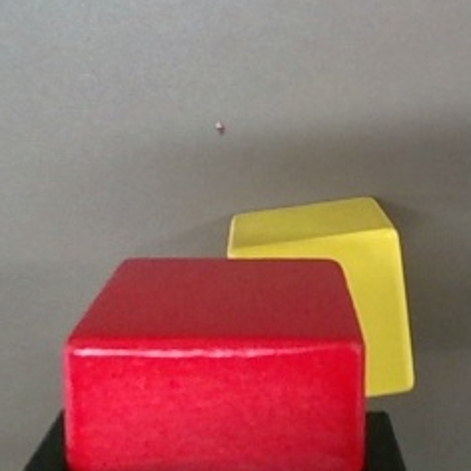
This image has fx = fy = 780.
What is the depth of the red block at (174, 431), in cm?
13.7
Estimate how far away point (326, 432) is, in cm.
13.6
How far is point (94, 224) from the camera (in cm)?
26.5
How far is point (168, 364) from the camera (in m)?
0.135
